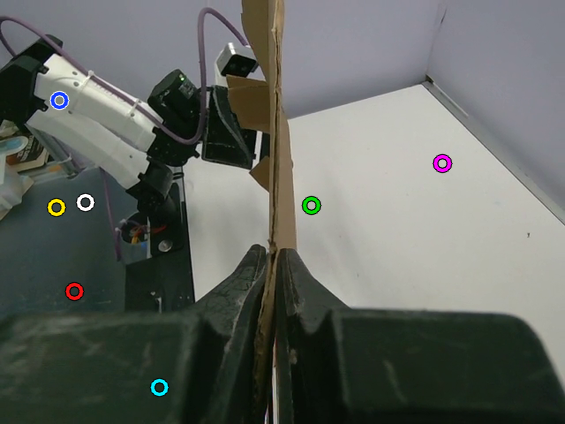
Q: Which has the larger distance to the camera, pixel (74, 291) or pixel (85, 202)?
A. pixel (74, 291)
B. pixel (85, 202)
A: B
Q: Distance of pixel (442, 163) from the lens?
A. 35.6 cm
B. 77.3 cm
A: B
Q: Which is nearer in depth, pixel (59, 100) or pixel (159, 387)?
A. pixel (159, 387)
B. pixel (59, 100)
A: A
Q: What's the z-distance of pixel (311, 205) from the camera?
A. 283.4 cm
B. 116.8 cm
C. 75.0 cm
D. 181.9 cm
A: C
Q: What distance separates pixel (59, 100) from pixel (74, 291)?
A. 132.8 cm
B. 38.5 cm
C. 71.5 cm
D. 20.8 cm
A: B
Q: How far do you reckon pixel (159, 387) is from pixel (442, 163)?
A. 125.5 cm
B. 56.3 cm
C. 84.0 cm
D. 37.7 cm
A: C
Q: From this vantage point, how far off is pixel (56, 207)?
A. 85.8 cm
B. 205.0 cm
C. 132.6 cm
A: A
